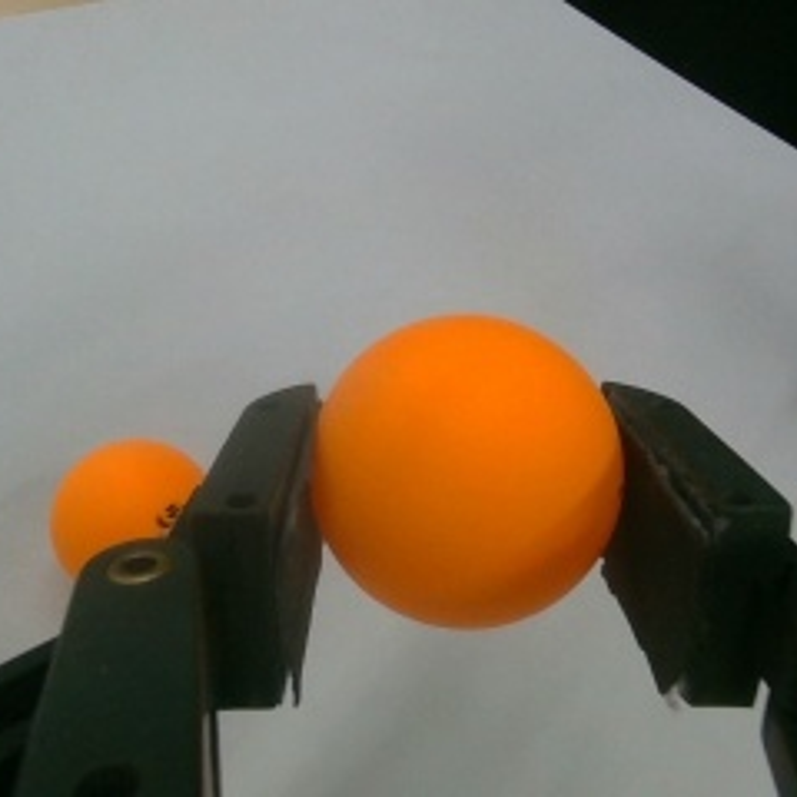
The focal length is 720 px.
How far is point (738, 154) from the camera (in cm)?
43.5
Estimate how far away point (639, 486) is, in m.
0.078
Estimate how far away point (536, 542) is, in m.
0.071
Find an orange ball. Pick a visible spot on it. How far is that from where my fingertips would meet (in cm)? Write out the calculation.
Where the fingertips would meet: at (450, 446), depth ≈ 11.4 cm
Orange ball: at (469, 449), depth ≈ 6.9 cm
Forward = object depth - fingertip depth = 6.9 - 11.4 = -4.5 cm
Right of the fingertips ≈ -0.2 cm
Down from the fingertips ≈ -0.3 cm
Straight-line distance = sqrt(forward^2 + right^2 + down^2) = sqrt((-4.5)^2 + (-0.2)^2 + (-0.3)^2) = 4.5 cm
